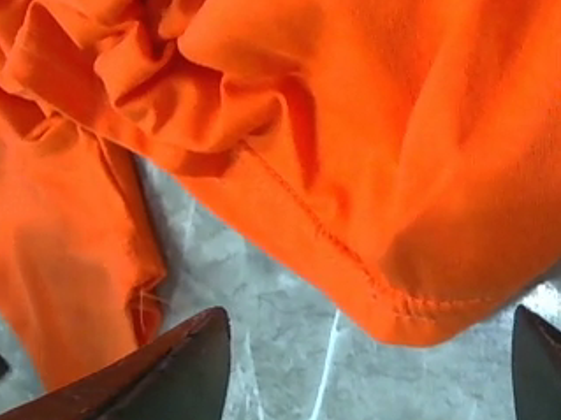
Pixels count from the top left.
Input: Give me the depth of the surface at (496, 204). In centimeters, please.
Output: 13.1cm.
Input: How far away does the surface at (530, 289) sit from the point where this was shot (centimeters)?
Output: 16.3cm.
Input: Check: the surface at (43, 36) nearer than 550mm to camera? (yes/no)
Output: Yes.
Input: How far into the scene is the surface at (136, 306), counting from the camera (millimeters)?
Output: 279mm.
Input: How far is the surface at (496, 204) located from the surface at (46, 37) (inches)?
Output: 6.7in.
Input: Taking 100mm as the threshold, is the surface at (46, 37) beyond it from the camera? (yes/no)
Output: Yes.
